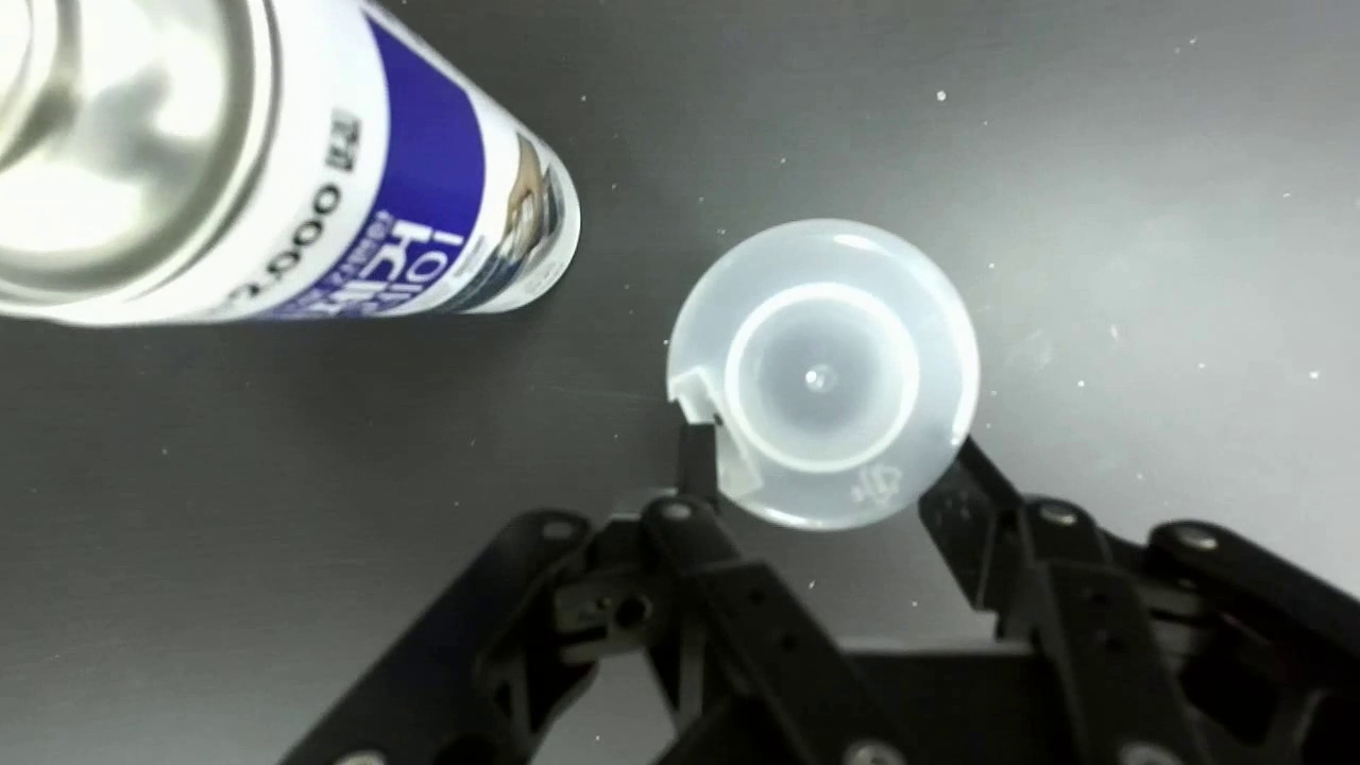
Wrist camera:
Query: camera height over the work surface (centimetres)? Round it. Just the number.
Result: 26
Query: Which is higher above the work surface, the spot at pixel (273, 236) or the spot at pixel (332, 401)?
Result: spot at pixel (273, 236)
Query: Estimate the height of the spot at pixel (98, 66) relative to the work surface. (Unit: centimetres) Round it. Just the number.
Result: 18
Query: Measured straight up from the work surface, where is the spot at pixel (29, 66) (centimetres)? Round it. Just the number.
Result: 19
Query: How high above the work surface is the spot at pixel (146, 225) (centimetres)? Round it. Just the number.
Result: 17
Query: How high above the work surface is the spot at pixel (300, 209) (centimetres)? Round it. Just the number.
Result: 16
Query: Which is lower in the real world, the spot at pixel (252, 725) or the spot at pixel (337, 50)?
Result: spot at pixel (252, 725)
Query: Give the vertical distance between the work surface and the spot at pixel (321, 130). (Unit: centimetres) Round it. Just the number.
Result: 16
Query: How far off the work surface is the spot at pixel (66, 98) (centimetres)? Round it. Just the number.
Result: 18
